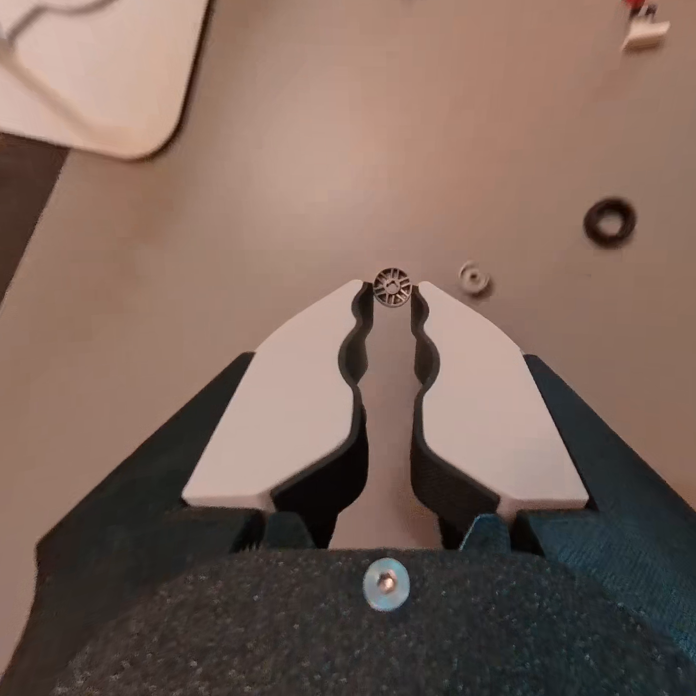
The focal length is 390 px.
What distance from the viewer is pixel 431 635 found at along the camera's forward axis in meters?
0.047

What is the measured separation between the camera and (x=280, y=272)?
0.692ft

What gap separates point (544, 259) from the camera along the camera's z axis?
179 millimetres

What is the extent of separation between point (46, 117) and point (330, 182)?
168 millimetres

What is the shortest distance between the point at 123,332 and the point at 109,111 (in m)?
0.122

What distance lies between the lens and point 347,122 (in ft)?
0.642

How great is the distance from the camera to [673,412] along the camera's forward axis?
171mm

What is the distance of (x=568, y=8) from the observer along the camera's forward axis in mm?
165

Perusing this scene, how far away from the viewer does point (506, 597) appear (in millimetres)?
49

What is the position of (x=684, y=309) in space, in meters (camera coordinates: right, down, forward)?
(0.159, -0.019, 0.165)

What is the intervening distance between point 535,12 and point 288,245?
17.0 cm

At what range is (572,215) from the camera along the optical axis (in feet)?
0.569

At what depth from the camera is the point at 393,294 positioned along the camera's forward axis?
0.139 m

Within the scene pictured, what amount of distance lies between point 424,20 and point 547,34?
6.2 cm

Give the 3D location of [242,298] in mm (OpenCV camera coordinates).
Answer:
(-56, -29, 217)

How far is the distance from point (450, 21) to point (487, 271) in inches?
5.06

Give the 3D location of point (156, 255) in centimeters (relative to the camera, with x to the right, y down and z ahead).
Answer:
(-10.5, -5.3, 22.7)
